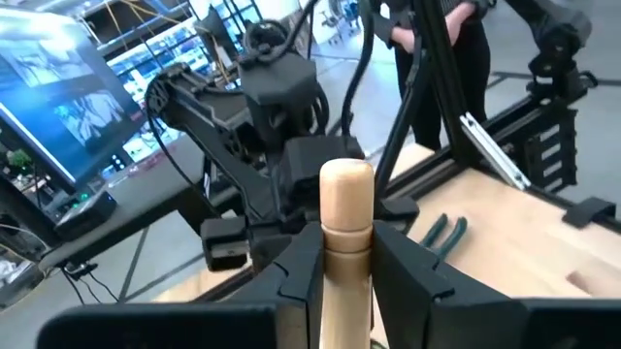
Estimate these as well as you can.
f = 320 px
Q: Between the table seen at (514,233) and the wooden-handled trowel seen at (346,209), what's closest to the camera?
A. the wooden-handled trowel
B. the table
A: A.
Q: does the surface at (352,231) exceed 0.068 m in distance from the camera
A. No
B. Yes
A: B.
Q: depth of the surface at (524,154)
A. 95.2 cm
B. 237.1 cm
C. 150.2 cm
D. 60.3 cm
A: D.
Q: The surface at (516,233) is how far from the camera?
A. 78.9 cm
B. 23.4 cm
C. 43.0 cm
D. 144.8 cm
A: C.
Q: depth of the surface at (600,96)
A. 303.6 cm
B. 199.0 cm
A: B.
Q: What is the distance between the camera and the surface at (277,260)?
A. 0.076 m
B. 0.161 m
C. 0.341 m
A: A.
